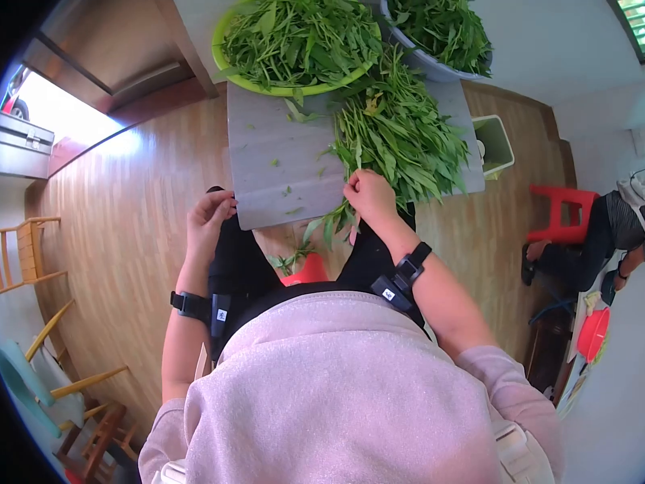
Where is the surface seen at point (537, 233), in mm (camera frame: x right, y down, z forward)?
(1295, -46, 1086)

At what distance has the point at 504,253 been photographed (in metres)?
1.13

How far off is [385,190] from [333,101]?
23.1 centimetres

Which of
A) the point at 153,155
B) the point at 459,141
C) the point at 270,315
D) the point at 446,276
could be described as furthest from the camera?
the point at 153,155

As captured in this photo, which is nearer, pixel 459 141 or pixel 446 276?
pixel 446 276

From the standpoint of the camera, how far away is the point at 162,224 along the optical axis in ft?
2.73

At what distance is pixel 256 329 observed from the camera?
27.0cm

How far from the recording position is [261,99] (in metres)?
0.43

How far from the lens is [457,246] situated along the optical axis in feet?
3.52

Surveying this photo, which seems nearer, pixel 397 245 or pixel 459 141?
pixel 397 245

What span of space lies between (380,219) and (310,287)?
198 millimetres

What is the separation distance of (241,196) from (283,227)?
0.47 m

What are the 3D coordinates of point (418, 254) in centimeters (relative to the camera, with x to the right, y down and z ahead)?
(14.0, 1.9, 34.3)

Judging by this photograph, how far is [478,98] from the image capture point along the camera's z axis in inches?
39.36

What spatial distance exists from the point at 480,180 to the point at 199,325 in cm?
65.1

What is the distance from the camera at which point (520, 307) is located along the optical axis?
1.20m

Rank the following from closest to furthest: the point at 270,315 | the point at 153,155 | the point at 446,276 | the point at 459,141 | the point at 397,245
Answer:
1. the point at 270,315
2. the point at 446,276
3. the point at 397,245
4. the point at 459,141
5. the point at 153,155

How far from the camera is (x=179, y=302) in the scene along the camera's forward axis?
0.32 metres

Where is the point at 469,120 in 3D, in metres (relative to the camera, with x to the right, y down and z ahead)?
(0.359, -0.309, 0.487)

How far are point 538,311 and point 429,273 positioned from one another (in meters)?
1.75

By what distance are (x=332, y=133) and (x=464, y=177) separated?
32.2 cm

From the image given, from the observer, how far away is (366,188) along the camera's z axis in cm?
38.8
